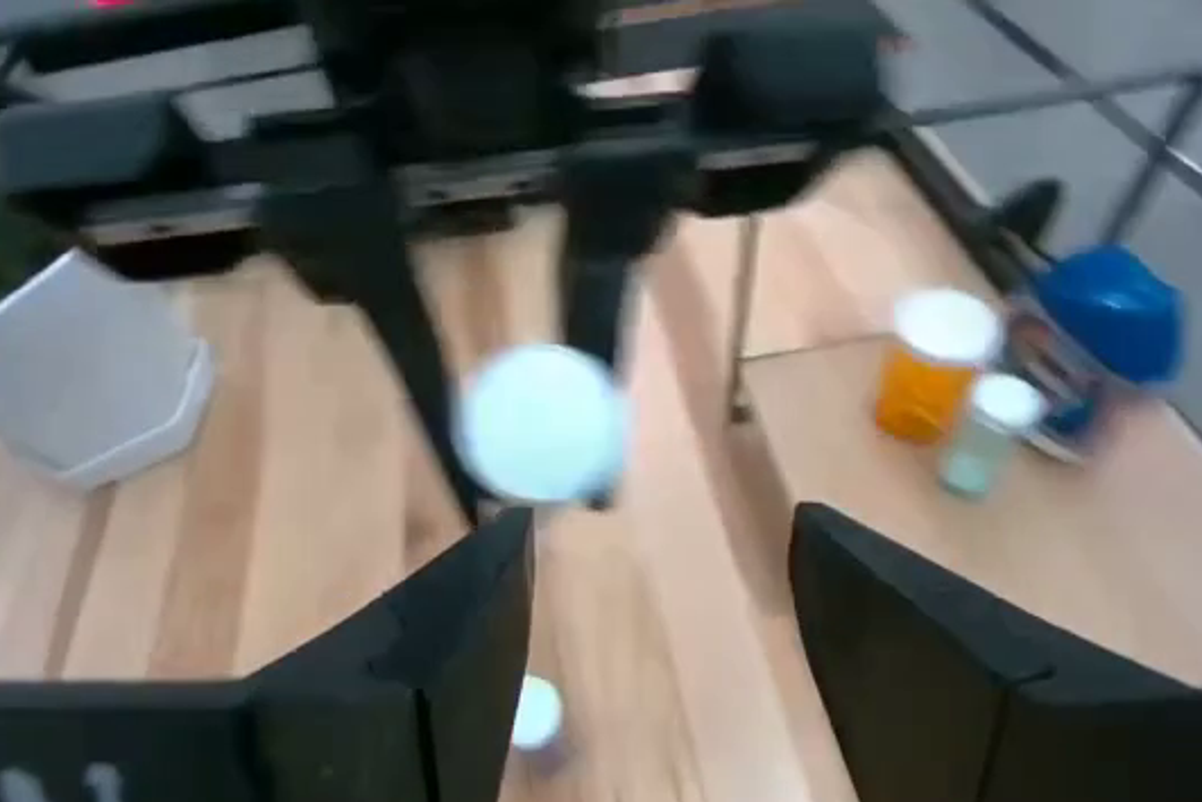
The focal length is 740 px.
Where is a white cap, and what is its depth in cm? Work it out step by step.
Pixel: (945, 320)
Opposite edges: (895, 327), (1001, 327)
Apparent size = 1001 − 895 = 106 px
Real size ≈ 4.5 cm
Distance = focal length × real size ÷ apparent size = 740 × 4.5 ÷ 106 = 31.4 cm
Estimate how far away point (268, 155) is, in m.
0.149
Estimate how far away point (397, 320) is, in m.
0.154
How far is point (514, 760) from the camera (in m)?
0.331
